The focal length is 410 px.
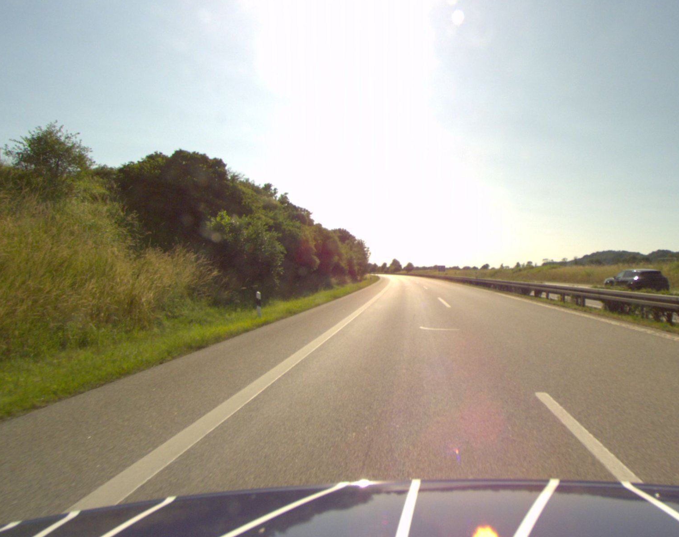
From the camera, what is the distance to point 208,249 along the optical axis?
2337cm

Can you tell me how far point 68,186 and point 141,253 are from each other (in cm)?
352

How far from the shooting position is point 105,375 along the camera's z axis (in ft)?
25.0

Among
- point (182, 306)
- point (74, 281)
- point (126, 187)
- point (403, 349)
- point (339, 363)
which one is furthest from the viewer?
point (126, 187)

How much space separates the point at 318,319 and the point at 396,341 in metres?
5.97

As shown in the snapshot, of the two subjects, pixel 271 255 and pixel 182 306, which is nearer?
pixel 182 306

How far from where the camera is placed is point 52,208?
1792 centimetres

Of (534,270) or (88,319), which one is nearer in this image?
(88,319)

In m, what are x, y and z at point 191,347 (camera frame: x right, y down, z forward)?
(-3.07, 1.74, 9.67)

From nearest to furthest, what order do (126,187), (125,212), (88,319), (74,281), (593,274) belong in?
(88,319)
(74,281)
(125,212)
(126,187)
(593,274)

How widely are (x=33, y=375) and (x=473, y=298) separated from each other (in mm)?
18135

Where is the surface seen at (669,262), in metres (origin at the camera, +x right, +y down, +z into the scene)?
(34.74, -0.62, 37.25)

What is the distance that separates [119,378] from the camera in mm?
7499

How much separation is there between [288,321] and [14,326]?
690 cm

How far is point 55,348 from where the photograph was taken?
36.1 feet

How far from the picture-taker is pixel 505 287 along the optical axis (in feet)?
91.3

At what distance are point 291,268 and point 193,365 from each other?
79.0 ft

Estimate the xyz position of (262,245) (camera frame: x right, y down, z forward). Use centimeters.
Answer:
(-423, -132, 2561)

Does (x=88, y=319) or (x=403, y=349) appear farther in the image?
(x=88, y=319)

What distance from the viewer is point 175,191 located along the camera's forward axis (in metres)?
25.4

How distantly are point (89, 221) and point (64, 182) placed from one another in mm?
2161

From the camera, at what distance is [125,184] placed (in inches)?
1009

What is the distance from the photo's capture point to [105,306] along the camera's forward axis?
13.4 meters
